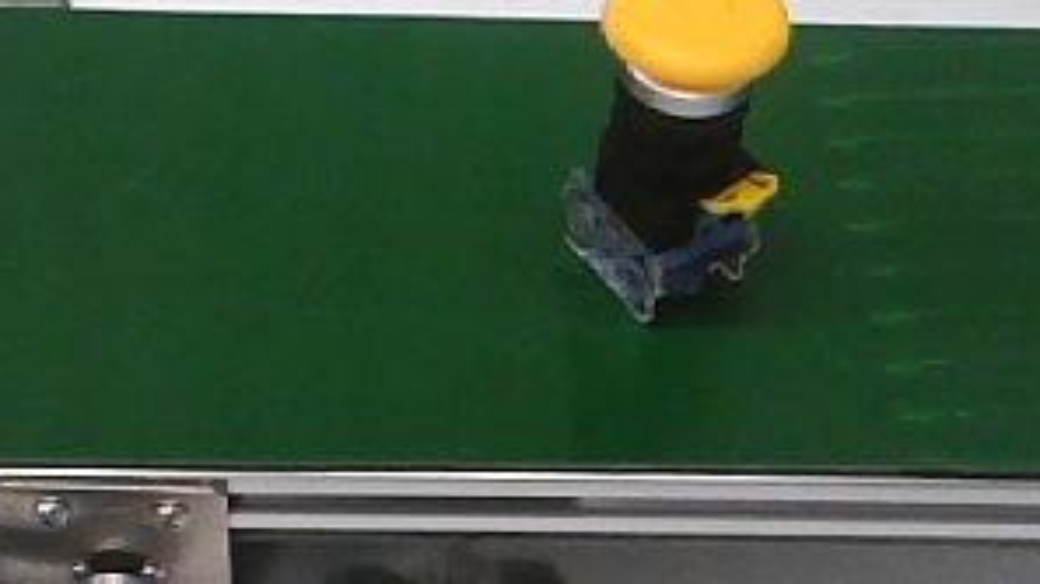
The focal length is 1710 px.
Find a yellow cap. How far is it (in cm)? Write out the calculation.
Position in the image: (698, 26)
Edges: (604, 26), (789, 26)
Size in pixels = 789 - 604 = 185 px
Actual size ~ 3.7 cm
Depth = focal length * actual size / size in pixels = 1710 * 3.7 / 185 = 34.2 cm
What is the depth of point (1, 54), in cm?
43.5
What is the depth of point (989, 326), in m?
0.385
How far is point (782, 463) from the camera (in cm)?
35.7
